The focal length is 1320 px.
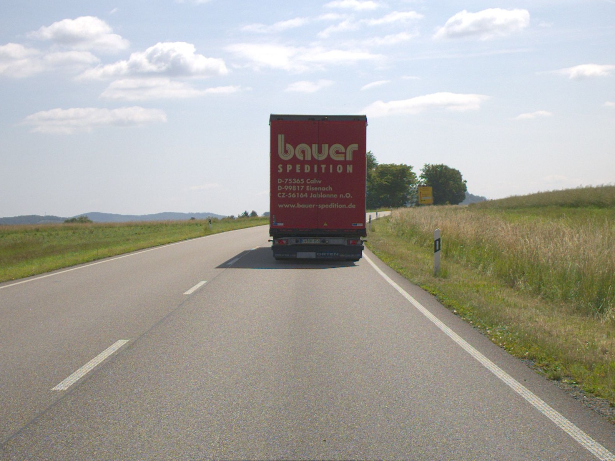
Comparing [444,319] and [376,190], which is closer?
[444,319]

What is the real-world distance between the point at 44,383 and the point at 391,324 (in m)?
6.86

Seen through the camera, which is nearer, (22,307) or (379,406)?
(379,406)

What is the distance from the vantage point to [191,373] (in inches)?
471

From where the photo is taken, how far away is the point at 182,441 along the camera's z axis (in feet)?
27.7

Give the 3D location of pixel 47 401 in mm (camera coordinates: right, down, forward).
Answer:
(-2020, 1320, 10227)

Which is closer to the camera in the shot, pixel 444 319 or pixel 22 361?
pixel 22 361

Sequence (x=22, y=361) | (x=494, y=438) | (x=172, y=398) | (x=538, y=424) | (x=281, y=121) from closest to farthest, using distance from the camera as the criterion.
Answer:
(x=494, y=438)
(x=538, y=424)
(x=172, y=398)
(x=22, y=361)
(x=281, y=121)

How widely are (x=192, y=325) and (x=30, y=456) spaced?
29.0 ft

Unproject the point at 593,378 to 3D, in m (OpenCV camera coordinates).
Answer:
(2.57, 1.32, 11.85)

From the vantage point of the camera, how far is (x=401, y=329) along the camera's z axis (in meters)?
16.6

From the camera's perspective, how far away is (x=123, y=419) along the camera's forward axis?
939 cm

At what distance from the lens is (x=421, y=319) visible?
18.1 meters

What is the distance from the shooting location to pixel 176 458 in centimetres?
800

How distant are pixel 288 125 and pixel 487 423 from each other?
81.4ft

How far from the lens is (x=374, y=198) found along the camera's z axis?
33606mm

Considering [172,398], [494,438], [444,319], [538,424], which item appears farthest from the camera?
[444,319]

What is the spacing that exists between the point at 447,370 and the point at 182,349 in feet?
10.2

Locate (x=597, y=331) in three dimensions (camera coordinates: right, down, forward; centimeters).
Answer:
(354, 123, 1613)

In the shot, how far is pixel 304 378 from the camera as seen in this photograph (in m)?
11.8

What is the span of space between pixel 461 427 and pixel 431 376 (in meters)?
2.65

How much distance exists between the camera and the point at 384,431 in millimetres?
8948

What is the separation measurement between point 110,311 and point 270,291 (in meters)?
5.19
